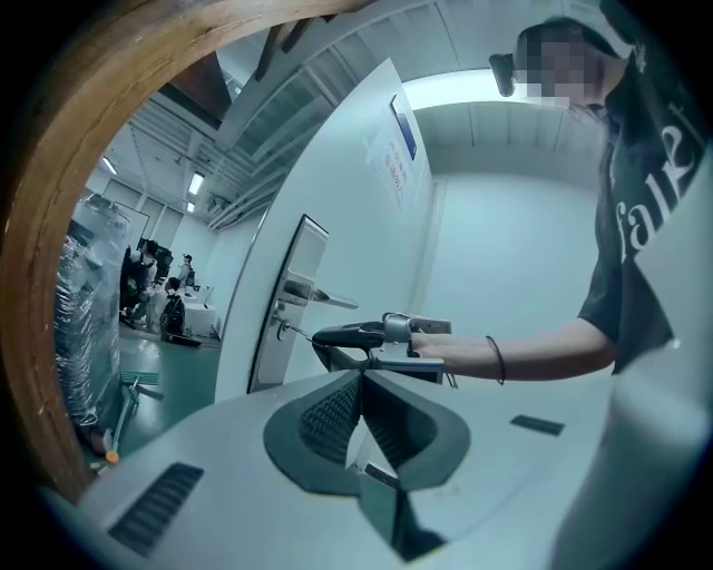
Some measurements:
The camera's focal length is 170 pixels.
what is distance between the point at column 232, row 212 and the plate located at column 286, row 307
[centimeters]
439.7

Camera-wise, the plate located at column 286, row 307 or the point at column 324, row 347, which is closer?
point at column 324, row 347

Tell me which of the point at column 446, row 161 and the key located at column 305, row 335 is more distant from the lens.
point at column 446, row 161

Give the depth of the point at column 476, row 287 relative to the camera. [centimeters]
84.5

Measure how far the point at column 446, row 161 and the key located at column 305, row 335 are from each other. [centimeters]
161.7

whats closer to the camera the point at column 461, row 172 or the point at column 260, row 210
point at column 461, row 172

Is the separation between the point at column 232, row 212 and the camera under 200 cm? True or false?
False

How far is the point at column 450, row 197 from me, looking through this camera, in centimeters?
103.0

